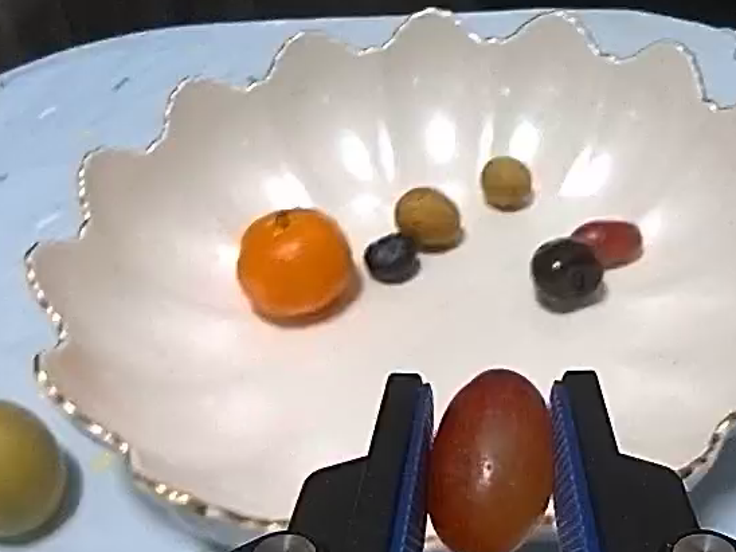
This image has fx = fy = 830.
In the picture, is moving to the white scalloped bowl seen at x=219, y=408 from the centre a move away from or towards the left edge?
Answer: Towards
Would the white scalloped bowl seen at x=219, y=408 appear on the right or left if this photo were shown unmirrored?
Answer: Left
